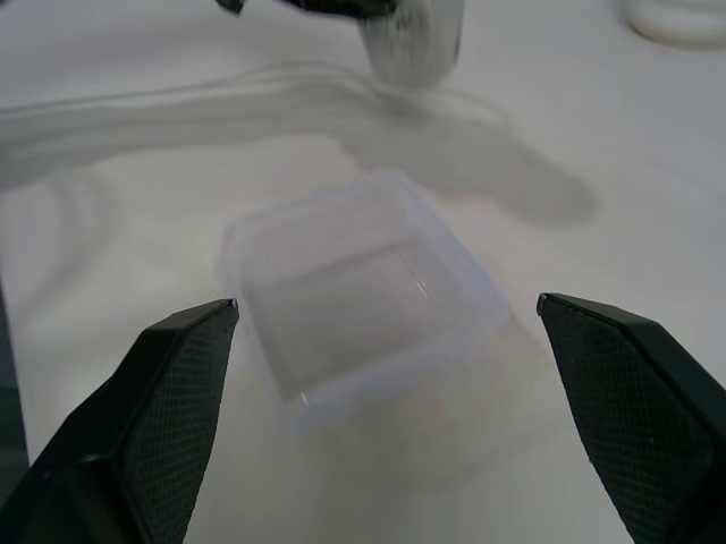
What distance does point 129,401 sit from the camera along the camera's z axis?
0.06 m

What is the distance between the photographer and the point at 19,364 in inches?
9.00

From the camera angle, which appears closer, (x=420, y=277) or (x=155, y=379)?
(x=155, y=379)

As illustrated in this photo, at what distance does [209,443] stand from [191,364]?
1.8 cm

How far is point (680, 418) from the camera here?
6.1 centimetres

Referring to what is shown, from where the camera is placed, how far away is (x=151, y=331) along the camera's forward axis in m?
0.08

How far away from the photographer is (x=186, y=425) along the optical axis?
2.87 inches

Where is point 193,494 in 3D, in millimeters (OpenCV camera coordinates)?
(-27, 38, 75)

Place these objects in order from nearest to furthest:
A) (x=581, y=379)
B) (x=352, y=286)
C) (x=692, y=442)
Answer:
(x=692, y=442)
(x=581, y=379)
(x=352, y=286)

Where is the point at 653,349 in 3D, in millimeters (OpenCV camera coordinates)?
(47, 12, 69)

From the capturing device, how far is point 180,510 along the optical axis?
6.9 cm

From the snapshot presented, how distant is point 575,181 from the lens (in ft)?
1.00

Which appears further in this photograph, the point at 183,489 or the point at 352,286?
the point at 352,286

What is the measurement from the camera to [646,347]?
6.9 cm

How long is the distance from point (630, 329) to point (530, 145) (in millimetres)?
289

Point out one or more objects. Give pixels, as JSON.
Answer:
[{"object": "box", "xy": [363, 289]}]

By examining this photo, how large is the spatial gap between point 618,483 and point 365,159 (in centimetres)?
27.8
